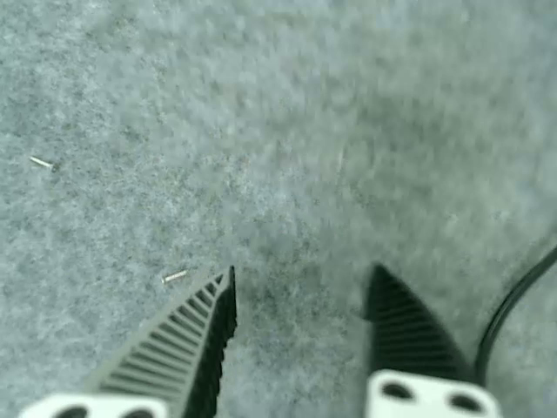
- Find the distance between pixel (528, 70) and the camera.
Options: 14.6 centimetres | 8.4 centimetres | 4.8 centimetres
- 14.6 centimetres
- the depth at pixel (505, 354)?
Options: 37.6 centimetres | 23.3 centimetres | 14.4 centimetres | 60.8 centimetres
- 14.4 centimetres
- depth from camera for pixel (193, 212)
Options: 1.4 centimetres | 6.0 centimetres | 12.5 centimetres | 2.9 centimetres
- 12.5 centimetres
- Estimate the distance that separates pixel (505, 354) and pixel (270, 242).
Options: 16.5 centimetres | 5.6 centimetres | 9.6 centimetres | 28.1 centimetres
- 9.6 centimetres
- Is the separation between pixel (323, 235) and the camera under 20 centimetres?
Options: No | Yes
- Yes
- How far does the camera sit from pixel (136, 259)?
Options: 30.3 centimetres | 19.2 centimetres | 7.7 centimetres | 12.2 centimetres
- 12.2 centimetres
